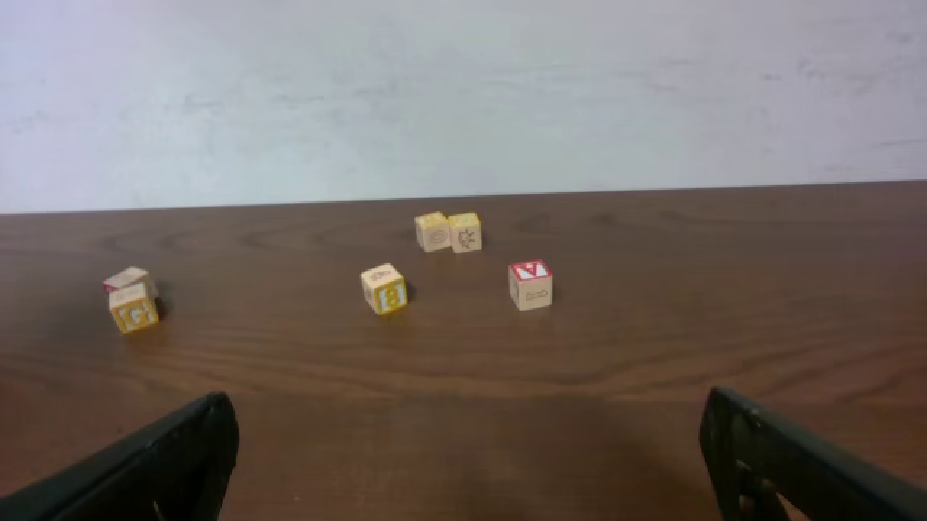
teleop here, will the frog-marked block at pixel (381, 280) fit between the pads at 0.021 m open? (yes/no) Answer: No
